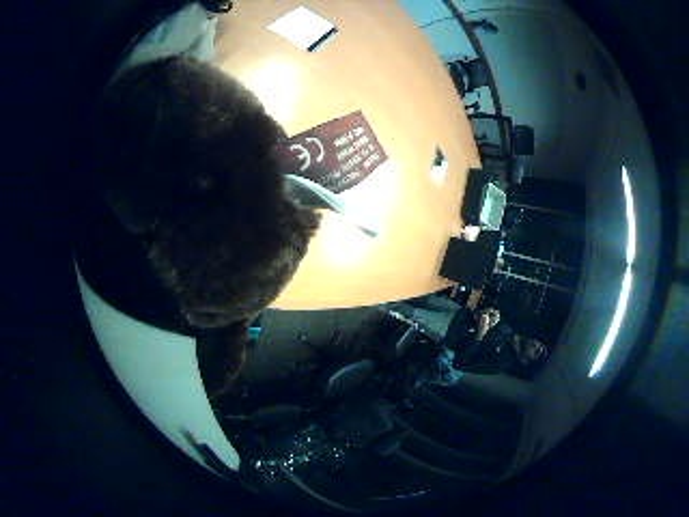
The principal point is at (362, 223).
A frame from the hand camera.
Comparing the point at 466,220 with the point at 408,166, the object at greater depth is the point at 466,220.
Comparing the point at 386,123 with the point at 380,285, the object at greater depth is the point at 380,285.
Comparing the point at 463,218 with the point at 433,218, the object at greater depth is the point at 463,218.
